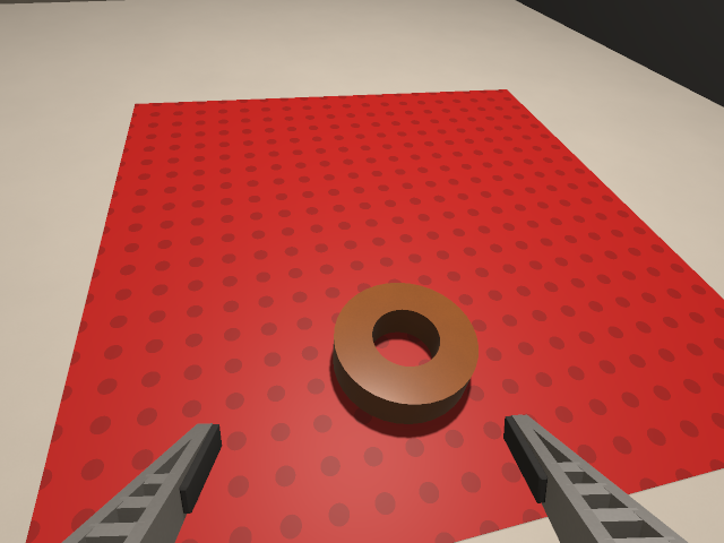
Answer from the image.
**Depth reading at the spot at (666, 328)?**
The camera is 24.0 cm from the spot at (666, 328).

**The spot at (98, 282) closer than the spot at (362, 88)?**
Yes

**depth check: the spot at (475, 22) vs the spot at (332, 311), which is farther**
The spot at (475, 22).

